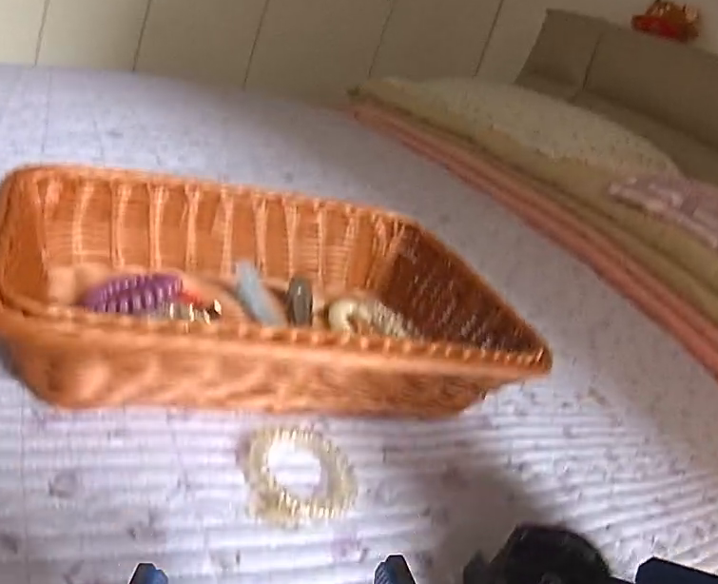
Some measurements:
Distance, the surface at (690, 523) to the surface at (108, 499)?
0.368 metres.
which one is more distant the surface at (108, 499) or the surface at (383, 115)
The surface at (383, 115).
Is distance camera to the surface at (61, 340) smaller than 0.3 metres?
Yes.
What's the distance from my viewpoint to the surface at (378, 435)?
0.295 metres.
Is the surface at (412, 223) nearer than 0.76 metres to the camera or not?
Yes.
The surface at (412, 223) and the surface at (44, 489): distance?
0.319 metres.
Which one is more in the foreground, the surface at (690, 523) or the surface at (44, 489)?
The surface at (44, 489).
